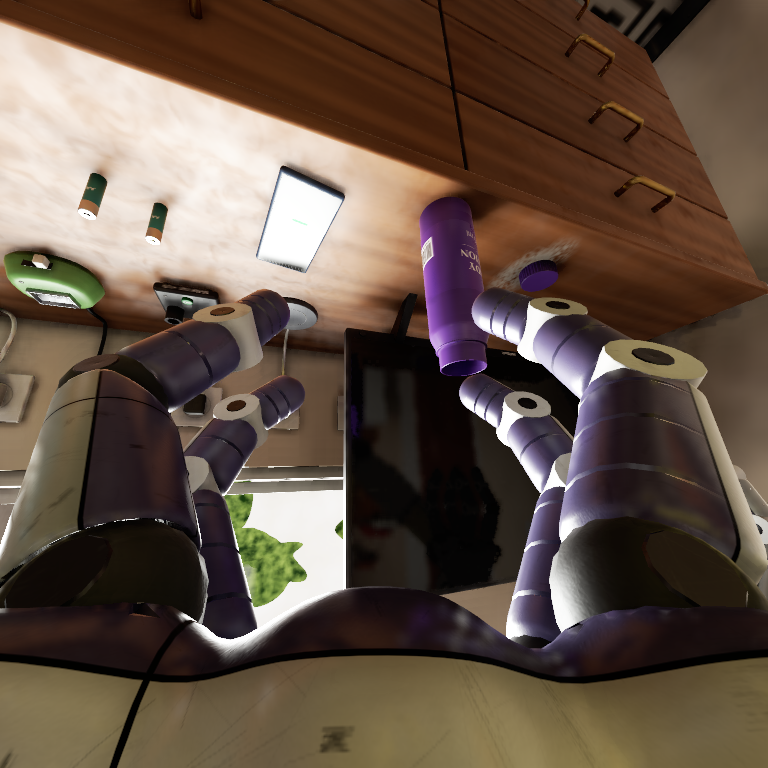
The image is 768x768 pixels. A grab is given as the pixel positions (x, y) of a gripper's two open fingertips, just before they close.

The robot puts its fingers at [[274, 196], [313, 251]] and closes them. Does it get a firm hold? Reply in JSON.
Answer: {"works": false, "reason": "too_narrow"}

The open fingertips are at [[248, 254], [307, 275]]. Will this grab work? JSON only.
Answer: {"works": false, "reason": "slips"}

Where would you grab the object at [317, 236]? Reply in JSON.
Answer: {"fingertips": [[258, 212], [329, 239]]}

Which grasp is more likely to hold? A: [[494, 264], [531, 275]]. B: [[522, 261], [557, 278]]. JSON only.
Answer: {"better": "B", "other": "finger_hits_object"}

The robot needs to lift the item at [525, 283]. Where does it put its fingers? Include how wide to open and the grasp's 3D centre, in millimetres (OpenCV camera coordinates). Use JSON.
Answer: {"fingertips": [[512, 281], [564, 263]], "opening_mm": 75, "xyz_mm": [244, -176, 491]}

